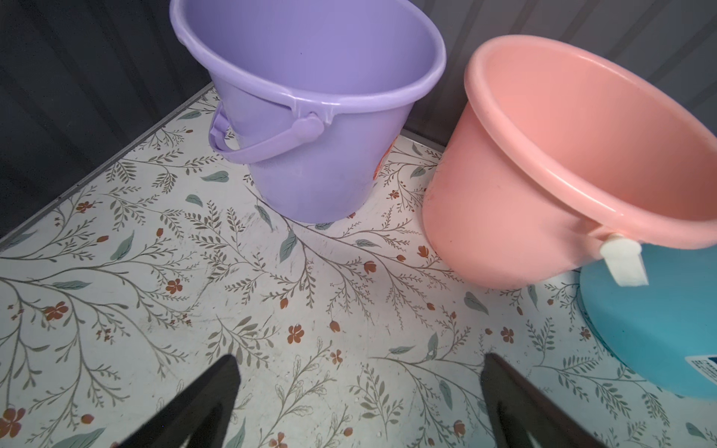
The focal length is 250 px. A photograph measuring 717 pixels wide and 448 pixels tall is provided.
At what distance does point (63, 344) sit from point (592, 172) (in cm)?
52.7

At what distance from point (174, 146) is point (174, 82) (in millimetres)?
150

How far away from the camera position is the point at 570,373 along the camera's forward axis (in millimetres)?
276

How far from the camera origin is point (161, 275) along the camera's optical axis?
25.1 cm

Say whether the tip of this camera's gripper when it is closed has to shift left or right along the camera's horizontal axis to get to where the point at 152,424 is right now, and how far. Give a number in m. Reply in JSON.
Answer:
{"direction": "left", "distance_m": 0.052}

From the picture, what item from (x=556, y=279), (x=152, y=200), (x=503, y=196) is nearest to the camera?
(x=503, y=196)

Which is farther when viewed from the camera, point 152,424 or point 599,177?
point 599,177

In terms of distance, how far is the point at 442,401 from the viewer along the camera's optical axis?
0.788ft

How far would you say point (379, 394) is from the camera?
0.234 meters

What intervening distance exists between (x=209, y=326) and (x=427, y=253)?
0.249 meters

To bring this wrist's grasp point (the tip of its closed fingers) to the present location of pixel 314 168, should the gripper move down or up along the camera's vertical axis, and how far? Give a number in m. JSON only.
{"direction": "up", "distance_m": 0.093}

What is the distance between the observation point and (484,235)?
22.7 centimetres

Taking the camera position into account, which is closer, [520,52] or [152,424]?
[152,424]

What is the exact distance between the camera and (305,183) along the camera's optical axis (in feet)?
0.756

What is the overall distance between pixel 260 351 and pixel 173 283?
0.359 ft

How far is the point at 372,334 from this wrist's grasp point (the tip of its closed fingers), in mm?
174

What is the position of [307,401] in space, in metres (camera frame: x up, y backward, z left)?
(-0.147, -0.222, 0.045)

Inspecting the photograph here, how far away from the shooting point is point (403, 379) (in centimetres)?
24.4

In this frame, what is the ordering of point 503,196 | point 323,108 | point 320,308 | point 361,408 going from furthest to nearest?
point 320,308 > point 361,408 > point 503,196 > point 323,108

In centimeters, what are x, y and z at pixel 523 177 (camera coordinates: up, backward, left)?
(2.9, -16.7, -11.0)

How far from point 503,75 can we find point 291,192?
0.776ft

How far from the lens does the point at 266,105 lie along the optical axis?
0.159 metres

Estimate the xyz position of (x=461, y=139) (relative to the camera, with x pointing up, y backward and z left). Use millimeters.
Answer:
(70, -224, -92)

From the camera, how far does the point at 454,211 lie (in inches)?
9.76

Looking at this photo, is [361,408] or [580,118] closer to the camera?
[361,408]

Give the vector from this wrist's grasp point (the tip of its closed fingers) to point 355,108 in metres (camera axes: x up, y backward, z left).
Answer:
(0.117, -0.059, 0.002)

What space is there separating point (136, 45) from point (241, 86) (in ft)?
1.081
